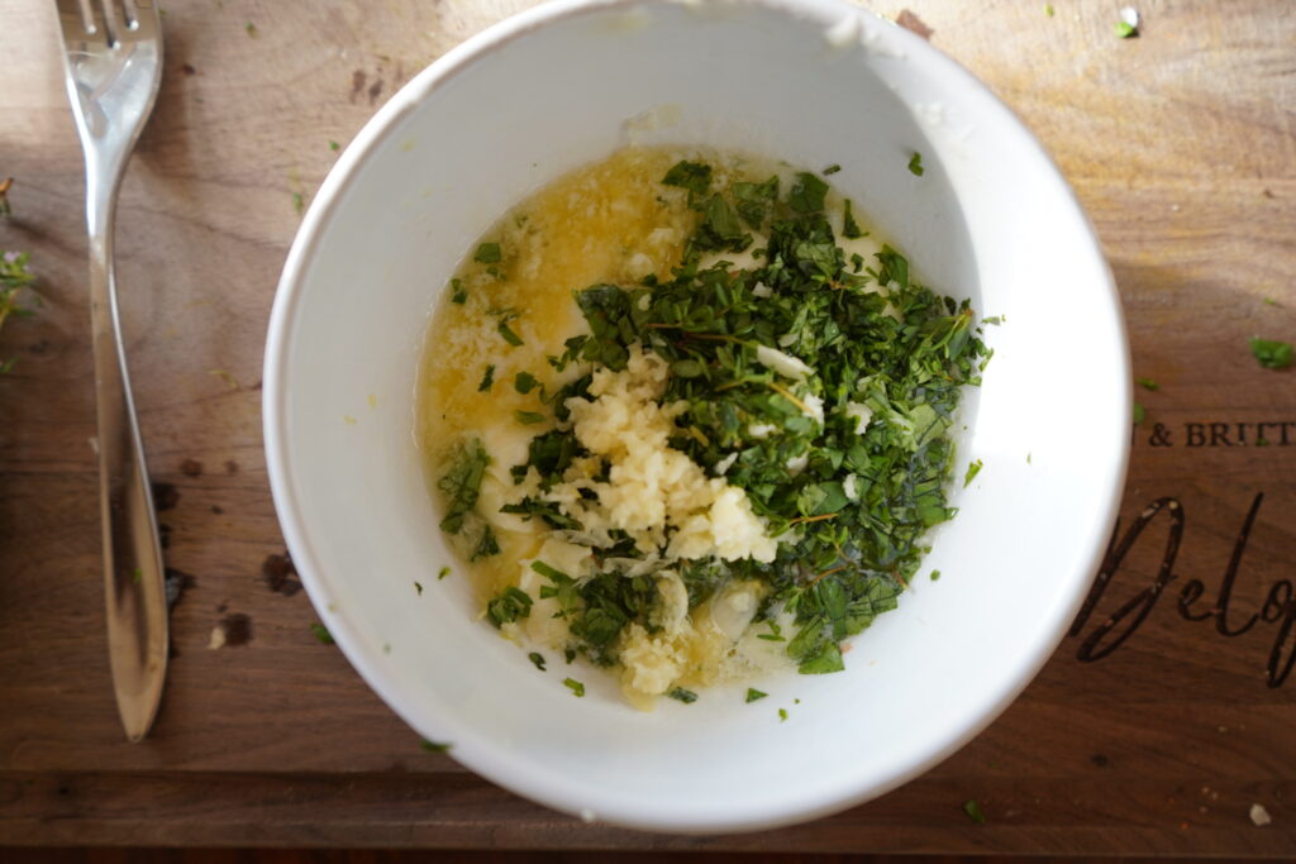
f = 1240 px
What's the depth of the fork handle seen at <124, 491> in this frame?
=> 29.6 centimeters
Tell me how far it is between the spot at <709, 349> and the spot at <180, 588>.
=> 14.1 centimeters
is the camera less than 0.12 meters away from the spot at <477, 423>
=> no
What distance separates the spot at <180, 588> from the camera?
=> 30.1 centimeters
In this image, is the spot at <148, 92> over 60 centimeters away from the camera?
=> no
